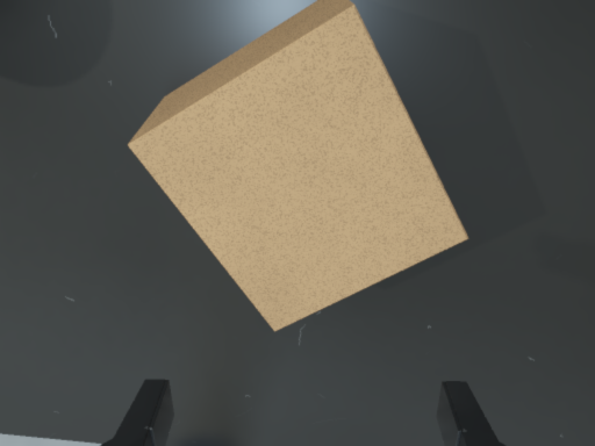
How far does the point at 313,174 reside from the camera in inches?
9.10

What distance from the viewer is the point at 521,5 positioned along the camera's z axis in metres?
0.277

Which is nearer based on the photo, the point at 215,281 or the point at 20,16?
the point at 20,16

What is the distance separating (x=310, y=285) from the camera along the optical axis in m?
0.260

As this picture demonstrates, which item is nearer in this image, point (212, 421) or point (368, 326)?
point (368, 326)

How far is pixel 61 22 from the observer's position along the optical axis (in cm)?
27.4

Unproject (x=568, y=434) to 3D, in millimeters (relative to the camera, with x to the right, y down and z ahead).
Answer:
(237, 186, 446)

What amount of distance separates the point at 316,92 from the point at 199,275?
0.606 feet

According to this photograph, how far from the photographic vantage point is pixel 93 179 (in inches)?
12.52

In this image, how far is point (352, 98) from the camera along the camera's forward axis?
215 millimetres

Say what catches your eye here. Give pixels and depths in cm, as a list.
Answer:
- box [301, 165]: 22.9 cm

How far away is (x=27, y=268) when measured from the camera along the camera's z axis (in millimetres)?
348

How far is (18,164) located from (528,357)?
0.390 metres

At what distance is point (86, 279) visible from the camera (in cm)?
35.3

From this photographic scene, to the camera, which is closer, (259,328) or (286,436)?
(259,328)

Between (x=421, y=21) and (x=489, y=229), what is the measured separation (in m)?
0.146

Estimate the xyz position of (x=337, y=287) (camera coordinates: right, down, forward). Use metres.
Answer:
(0.021, 0.033, 0.261)

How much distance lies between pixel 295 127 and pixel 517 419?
35.4 centimetres
